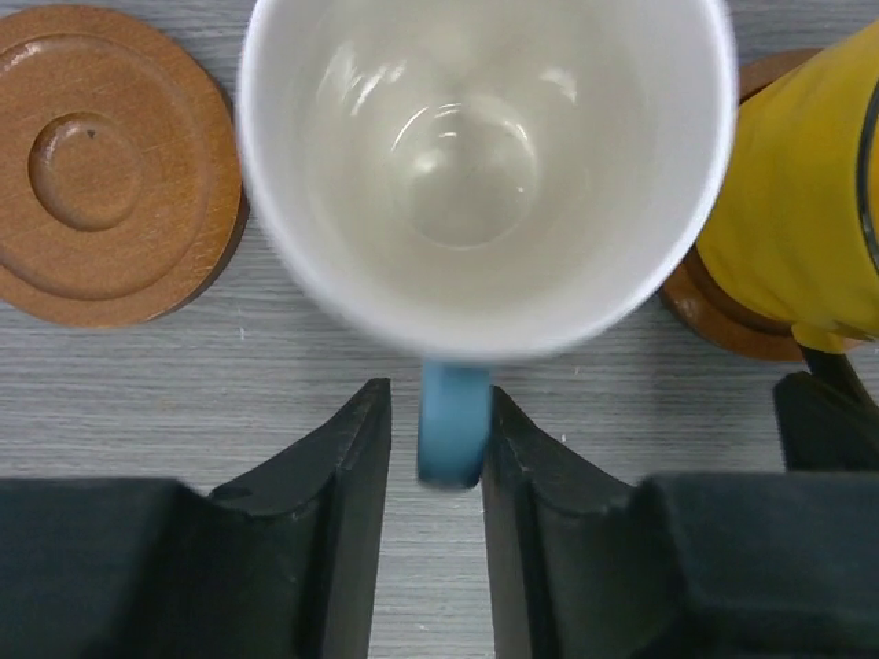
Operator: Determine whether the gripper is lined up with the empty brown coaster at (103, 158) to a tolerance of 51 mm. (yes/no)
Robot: No
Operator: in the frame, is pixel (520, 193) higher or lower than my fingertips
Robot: Higher
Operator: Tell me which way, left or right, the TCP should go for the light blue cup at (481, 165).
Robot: right
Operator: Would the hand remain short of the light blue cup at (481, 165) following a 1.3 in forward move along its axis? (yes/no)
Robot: Yes
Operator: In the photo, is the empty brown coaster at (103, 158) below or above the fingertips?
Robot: Above
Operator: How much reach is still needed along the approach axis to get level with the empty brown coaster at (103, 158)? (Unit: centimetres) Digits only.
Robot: 8.6
